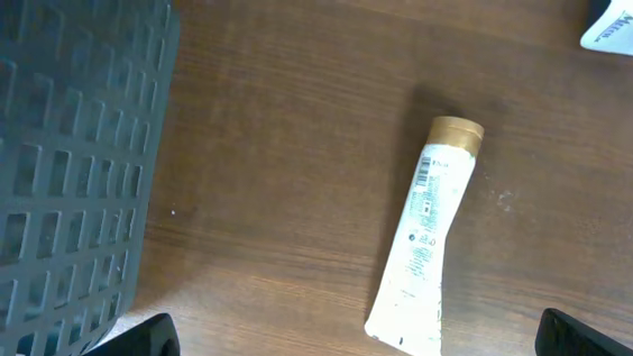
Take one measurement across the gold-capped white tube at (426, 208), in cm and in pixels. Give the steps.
Physical size ≈ 21.2 cm
Edge pixels: (401, 350), (444, 116)
Size in the image = √((444 - 401)² + (350 - 116)²) = 238 px
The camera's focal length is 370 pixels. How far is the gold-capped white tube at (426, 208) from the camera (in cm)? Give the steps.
Distance = focal length × physical size / size in the image = 370 × 21.2 / 238 = 33.0 cm
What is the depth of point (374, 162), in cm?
35.7
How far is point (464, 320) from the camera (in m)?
0.36
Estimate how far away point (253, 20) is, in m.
0.36
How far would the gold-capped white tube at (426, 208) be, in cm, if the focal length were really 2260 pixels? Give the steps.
Distance = focal length × physical size / size in the image = 2260 × 21.2 / 238 = 201.3 cm
